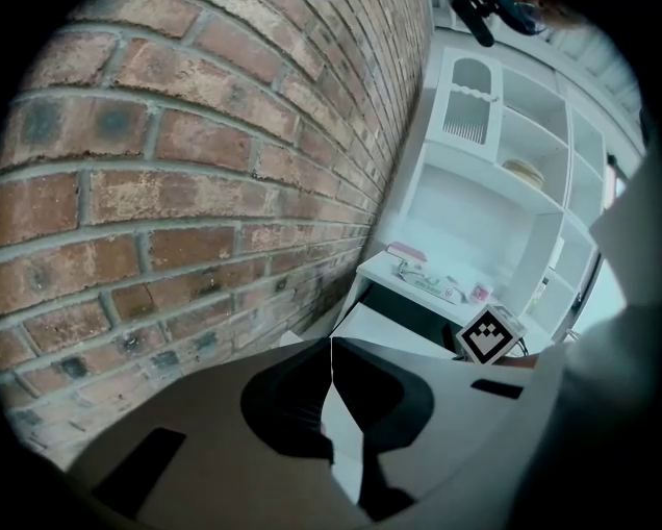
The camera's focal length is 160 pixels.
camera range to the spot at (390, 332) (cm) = 41.7
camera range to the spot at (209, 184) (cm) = 13.8
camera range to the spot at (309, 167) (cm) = 25.8
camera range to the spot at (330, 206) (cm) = 38.3
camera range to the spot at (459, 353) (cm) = 35.8
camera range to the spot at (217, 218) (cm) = 16.4
